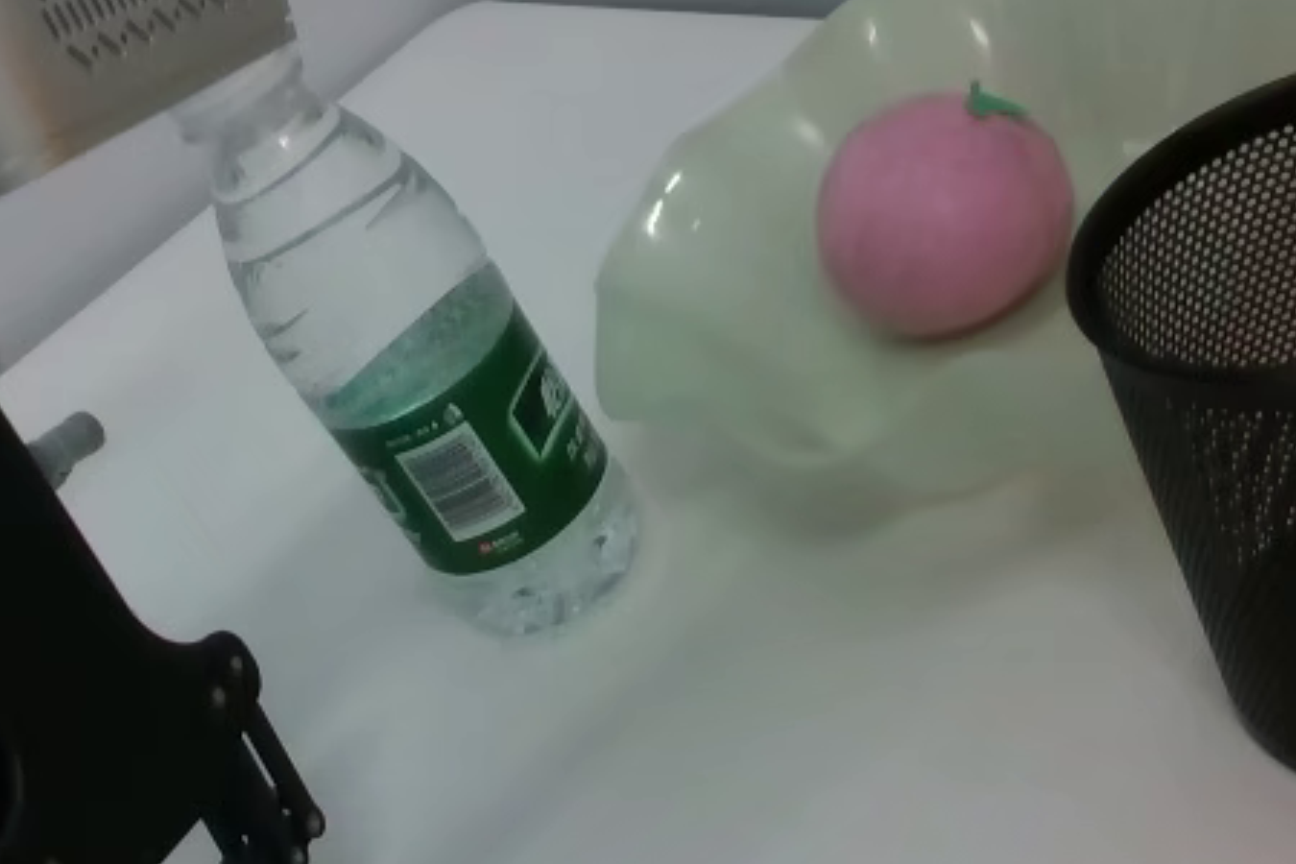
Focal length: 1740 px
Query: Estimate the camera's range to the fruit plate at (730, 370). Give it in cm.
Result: 47.7 cm.
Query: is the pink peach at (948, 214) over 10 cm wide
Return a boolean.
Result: False
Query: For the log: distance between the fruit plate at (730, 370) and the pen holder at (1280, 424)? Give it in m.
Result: 0.224 m.
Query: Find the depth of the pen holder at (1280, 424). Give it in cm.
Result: 26.3 cm.
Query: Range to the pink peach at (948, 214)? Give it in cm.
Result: 44.1 cm.
